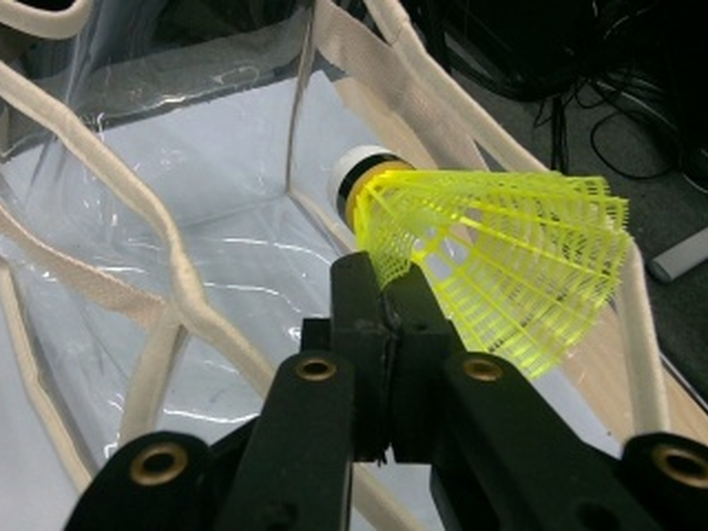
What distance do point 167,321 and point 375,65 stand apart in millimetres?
167

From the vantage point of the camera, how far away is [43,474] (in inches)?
10.42

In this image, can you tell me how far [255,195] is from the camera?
38.5 centimetres

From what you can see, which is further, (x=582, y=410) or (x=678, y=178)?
(x=678, y=178)

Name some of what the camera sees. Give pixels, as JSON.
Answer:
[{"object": "clear bag", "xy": [138, 255]}]

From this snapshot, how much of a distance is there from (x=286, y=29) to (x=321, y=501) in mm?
275

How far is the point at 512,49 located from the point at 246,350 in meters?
1.604

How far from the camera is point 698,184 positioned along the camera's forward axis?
144.3 cm

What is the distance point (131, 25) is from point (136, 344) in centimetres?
18.9

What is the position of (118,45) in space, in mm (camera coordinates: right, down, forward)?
(-125, -117, 248)

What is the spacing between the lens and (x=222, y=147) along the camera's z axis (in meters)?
0.404

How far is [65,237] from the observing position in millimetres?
328

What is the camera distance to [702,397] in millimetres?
1109

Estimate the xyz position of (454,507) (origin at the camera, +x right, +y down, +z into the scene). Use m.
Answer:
(0.015, 0.035, 0.070)

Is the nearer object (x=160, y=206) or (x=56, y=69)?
(x=160, y=206)

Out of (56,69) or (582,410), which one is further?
(582,410)

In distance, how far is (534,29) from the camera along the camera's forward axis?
4.609 feet

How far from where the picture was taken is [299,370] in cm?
7.3
